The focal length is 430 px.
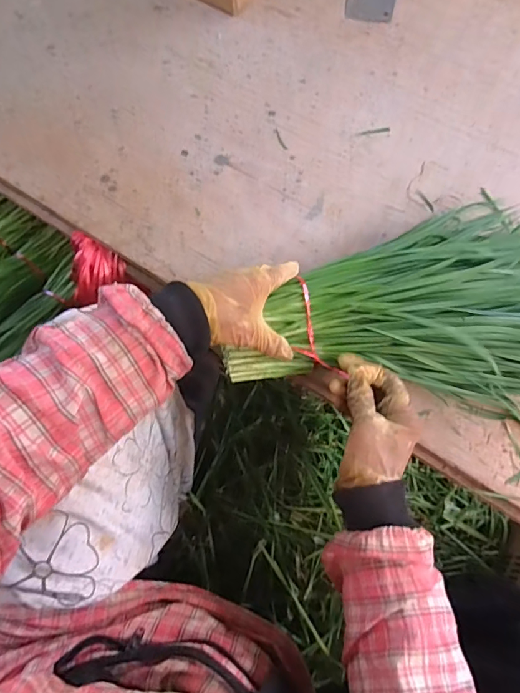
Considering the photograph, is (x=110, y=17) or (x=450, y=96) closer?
(x=450, y=96)

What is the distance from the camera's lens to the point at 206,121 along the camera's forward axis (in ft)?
2.144

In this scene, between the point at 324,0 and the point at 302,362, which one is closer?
the point at 302,362

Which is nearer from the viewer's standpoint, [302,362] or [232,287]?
[232,287]

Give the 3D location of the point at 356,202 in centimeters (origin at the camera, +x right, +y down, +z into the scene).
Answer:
(13.5, -20.0, 59.3)

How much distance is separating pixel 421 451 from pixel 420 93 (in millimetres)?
566

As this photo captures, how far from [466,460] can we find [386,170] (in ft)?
1.342

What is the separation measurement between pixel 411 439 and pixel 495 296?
0.202 metres

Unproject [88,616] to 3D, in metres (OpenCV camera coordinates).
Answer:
(-0.151, 0.238, 0.388)

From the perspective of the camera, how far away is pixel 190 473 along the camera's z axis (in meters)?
0.771

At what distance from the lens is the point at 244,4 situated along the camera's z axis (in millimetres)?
757

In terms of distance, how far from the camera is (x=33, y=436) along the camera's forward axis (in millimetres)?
299

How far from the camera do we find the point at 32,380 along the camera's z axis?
300 millimetres

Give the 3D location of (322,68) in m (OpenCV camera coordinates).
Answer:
(0.104, -0.458, 0.702)

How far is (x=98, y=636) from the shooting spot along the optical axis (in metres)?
0.368

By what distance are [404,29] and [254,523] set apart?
0.875m

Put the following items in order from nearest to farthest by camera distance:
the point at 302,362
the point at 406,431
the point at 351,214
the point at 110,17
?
the point at 406,431 < the point at 302,362 < the point at 351,214 < the point at 110,17

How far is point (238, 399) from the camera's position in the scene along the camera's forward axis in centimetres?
85.7

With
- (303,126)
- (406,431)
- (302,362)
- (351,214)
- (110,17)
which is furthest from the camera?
(110,17)

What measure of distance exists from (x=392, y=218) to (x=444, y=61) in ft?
1.168

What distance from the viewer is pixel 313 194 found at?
1.959 ft

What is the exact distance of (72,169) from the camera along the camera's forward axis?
610mm

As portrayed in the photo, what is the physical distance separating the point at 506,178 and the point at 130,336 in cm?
58.4
